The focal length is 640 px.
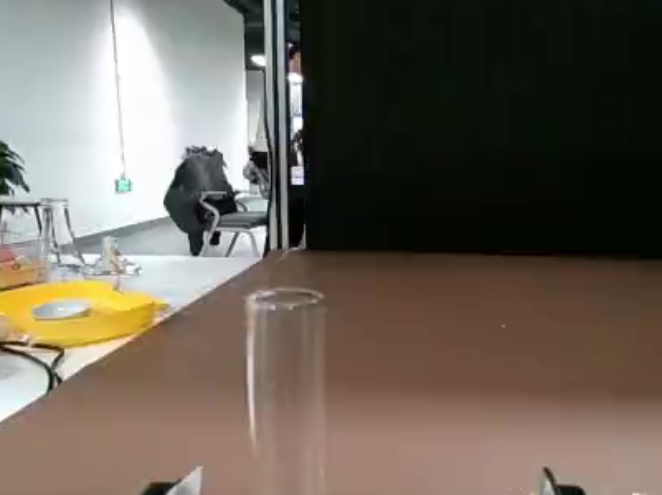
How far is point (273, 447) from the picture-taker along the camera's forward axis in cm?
32.5

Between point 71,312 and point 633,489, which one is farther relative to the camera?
point 71,312

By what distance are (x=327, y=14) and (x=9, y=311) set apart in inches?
32.00

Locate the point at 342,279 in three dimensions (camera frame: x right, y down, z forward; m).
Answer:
(0.021, 0.053, 1.053)

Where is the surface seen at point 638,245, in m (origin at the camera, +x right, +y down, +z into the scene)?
(0.612, -0.006, 1.220)

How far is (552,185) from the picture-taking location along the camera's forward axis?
123.2 cm

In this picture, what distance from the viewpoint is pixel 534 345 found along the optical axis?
676mm

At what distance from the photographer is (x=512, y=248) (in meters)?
1.27

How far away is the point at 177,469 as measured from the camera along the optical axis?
1.419 feet

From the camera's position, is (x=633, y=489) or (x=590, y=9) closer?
(x=633, y=489)

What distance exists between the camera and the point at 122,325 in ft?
2.50

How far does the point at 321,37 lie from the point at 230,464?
1.01 meters

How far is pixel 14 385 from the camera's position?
0.61 metres

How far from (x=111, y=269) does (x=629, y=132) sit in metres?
0.95

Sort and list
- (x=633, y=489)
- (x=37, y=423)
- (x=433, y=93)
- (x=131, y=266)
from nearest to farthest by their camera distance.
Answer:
(x=633, y=489), (x=37, y=423), (x=131, y=266), (x=433, y=93)

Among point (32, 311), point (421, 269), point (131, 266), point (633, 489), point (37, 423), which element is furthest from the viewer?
point (421, 269)

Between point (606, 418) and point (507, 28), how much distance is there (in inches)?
35.88

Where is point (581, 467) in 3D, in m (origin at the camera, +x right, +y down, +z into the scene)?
(0.169, 0.149, 0.409)

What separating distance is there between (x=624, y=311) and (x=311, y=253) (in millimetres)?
666

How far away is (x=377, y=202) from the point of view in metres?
1.31

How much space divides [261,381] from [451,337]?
1.392 ft

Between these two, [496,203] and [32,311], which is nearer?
[32,311]

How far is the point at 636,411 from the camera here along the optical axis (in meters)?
0.50
